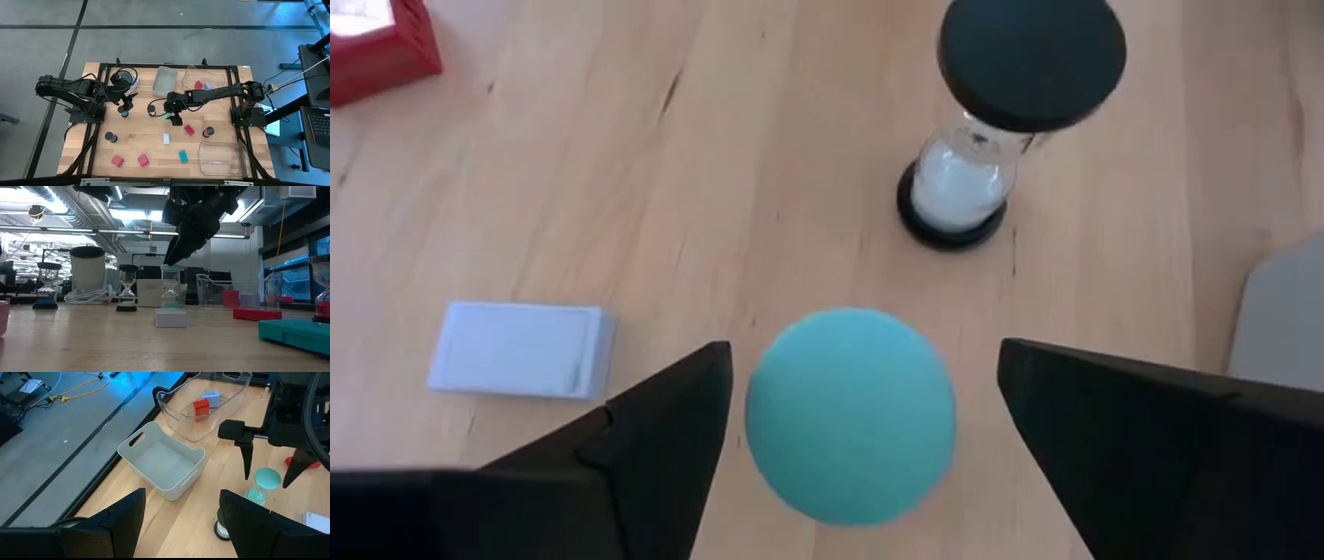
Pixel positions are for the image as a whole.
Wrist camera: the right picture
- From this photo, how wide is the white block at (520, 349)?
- Approximately 1.4 inches
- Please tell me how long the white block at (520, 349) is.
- Approximately 2.5 inches
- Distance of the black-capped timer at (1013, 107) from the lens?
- Approximately 4.8 inches
